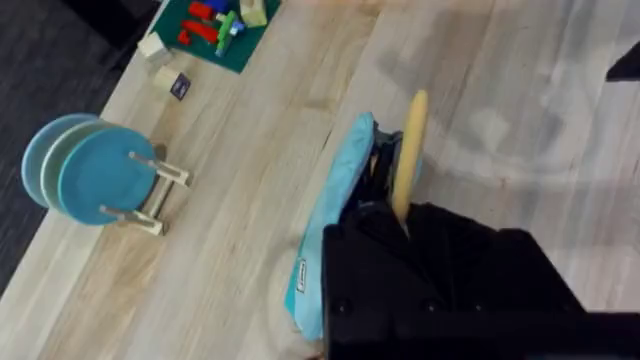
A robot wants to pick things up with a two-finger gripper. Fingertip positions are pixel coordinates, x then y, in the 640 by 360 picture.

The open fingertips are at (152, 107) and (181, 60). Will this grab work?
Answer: Yes

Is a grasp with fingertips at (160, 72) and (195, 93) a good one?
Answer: Yes

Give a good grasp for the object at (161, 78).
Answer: [[165, 113], [189, 63]]

